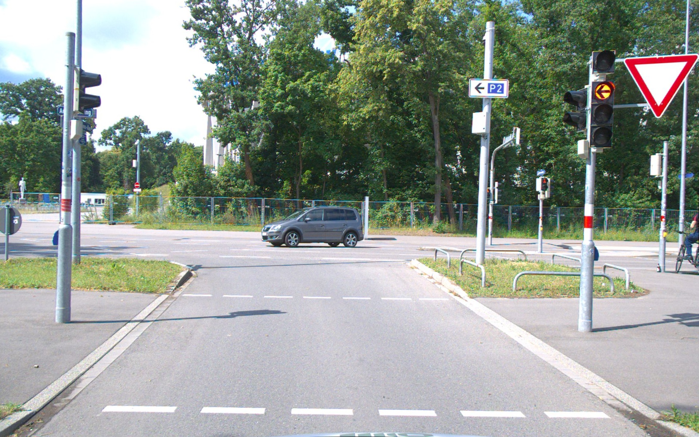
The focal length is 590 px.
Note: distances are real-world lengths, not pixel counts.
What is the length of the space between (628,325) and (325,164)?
38259mm

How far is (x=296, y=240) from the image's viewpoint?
77.8ft

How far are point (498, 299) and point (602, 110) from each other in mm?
3929

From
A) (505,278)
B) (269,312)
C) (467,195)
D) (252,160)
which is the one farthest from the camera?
(252,160)

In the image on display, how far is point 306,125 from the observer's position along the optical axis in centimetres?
4449

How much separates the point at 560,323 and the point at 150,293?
6703 millimetres

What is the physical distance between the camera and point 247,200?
1711 inches

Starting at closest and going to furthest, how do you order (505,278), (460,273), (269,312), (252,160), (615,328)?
(615,328) → (269,312) → (505,278) → (460,273) → (252,160)

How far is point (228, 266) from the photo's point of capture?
14855mm

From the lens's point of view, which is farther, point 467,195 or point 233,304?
point 467,195

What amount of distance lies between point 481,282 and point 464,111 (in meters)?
36.0

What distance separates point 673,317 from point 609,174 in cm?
4444

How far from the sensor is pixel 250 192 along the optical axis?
4214cm

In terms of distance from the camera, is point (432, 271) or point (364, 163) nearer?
point (432, 271)

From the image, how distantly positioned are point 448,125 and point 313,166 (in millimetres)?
11291

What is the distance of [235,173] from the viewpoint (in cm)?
4291

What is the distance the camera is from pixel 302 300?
991 cm

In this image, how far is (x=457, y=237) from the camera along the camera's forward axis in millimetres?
37136

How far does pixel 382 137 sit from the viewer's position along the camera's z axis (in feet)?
141

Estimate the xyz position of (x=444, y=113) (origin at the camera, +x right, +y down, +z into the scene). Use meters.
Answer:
(6.10, -6.58, 40.03)

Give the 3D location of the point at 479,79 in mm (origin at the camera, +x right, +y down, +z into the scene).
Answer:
(3220, -3364, 15277)

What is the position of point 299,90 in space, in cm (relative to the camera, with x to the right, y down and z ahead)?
(-382, -818, 4050)
